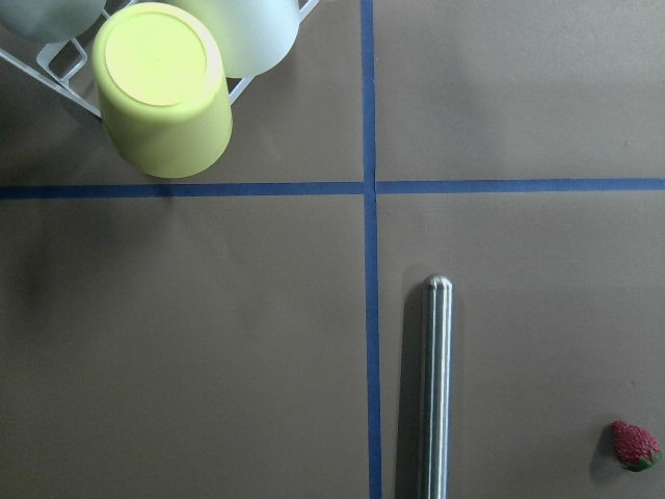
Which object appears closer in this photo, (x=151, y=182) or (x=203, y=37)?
(x=203, y=37)

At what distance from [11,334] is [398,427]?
304 millimetres

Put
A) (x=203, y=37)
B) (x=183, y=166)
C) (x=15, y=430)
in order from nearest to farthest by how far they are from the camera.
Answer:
1. (x=203, y=37)
2. (x=183, y=166)
3. (x=15, y=430)

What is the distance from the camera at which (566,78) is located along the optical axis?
0.380 meters

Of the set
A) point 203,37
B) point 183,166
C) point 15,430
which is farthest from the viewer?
point 15,430

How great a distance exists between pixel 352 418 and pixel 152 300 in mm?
179

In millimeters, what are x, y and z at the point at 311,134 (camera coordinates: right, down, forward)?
(-17, -91, 374)

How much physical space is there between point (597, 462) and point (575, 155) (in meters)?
0.242

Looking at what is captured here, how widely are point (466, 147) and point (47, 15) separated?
0.293 meters

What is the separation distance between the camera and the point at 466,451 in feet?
1.234

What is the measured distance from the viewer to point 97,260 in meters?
0.369

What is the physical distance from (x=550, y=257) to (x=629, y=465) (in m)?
0.164

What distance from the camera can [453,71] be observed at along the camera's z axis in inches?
14.86

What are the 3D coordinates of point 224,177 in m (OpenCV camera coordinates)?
(-0.083, -0.058, 0.372)

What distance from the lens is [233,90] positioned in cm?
36.4

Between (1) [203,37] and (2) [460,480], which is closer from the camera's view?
(1) [203,37]

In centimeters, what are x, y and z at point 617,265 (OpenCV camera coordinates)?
(22.4, 1.0, 38.0)

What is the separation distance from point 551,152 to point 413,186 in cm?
11.2

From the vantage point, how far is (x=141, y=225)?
14.56 inches

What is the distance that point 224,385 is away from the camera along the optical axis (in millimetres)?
371

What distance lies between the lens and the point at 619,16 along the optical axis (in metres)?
0.381

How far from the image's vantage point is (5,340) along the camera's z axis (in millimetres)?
366
